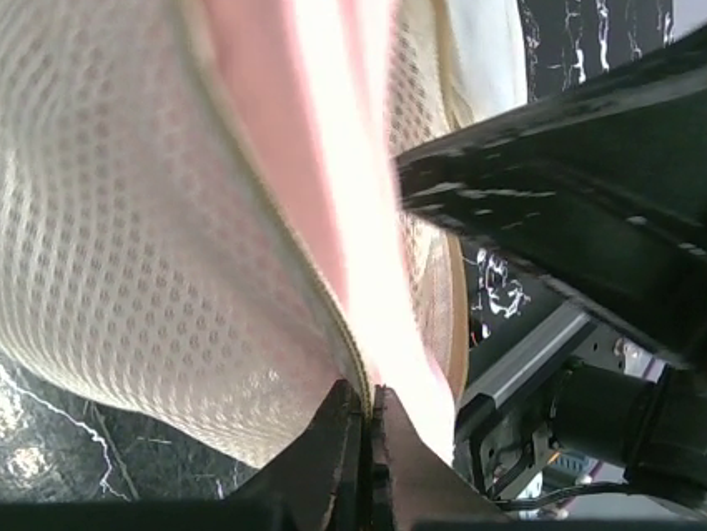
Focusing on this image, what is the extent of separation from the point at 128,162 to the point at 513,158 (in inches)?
3.41

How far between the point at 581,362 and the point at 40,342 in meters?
0.376

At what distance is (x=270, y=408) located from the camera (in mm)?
154

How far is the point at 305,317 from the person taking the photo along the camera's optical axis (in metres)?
0.136

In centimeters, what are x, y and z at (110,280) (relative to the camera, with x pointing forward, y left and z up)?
(16.3, 6.0, -0.4)

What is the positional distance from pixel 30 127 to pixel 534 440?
0.374 meters

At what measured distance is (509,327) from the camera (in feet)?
1.374

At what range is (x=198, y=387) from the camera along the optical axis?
0.532 ft

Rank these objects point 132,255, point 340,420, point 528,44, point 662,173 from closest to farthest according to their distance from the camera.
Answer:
point 340,420 → point 662,173 → point 132,255 → point 528,44

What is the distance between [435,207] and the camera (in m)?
0.157

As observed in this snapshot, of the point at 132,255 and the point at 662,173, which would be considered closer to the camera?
the point at 662,173

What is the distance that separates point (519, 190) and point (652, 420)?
0.298 metres

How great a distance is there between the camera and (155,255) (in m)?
0.155

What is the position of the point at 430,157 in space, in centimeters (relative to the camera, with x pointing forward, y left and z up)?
(15.3, -1.8, 2.5)

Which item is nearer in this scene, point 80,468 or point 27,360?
point 27,360

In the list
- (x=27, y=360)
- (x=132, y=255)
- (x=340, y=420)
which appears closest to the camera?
(x=340, y=420)

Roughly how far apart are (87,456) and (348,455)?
0.166 metres

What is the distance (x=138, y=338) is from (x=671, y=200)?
0.130 m

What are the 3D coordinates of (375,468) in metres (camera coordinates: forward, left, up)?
(0.093, -0.003, -0.030)

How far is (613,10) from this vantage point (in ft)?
1.476

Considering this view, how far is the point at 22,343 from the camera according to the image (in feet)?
0.613

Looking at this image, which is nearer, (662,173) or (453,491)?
(453,491)

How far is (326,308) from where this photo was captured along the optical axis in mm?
129
